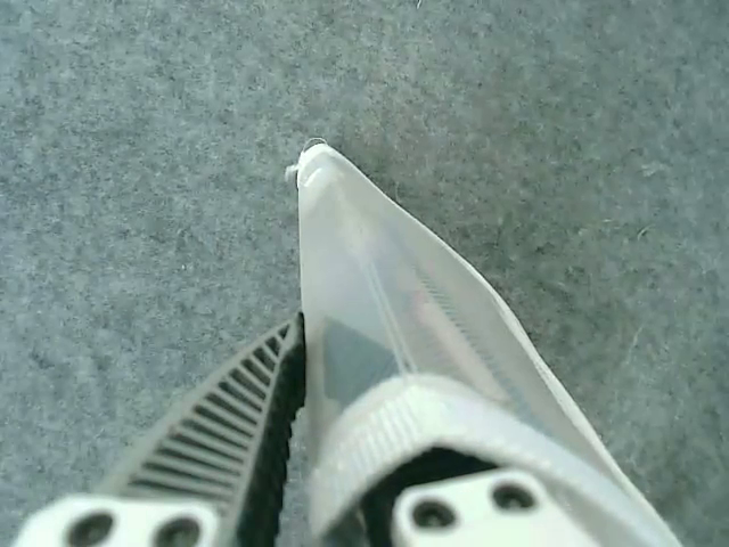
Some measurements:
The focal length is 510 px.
### Taking point (x=237, y=382) as the closer one, how much farther is point (x=288, y=214)?
about 6.8 inches

### Taking point (x=146, y=294) as the closer one, how much farther is point (x=677, y=426)?
about 2.2 inches

### Taking point (x=270, y=413) as the closer one, how much farther is point (x=99, y=18)?
about 6.4 inches

### What depth does the camera see point (x=51, y=340) at?
about 10.2 inches

### Next, the distance between point (x=288, y=214) and point (x=146, y=294).
about 3.3 inches

### how far away is point (x=99, y=18) from point (x=677, y=426)
about 15.9 inches

